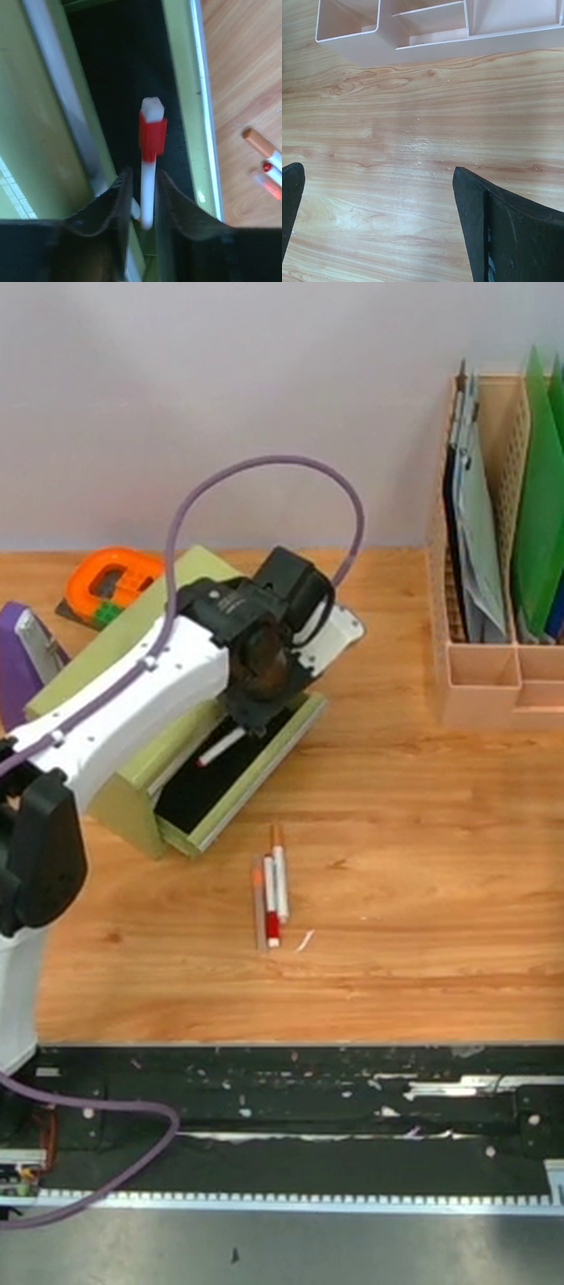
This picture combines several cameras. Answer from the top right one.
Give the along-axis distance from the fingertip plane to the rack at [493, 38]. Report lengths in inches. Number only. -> 6.1
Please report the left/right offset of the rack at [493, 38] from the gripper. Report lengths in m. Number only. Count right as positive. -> 0.110
